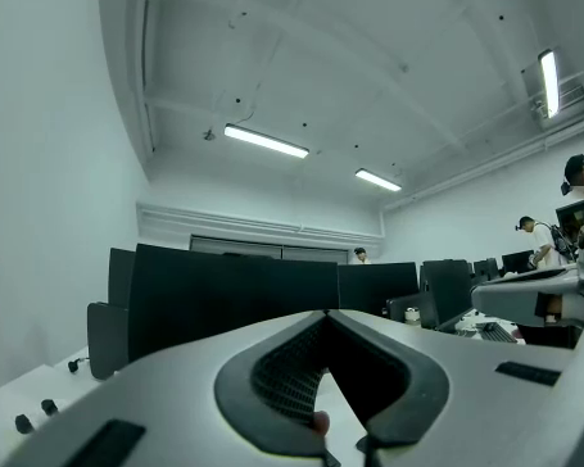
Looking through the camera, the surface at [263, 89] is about 7.4 ft away.
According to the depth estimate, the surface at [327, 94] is 7.4 ft from the camera.
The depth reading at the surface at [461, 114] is 6.6 ft.
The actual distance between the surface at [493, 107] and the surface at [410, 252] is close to 11.1 ft.
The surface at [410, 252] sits 12.9 ft from the camera.
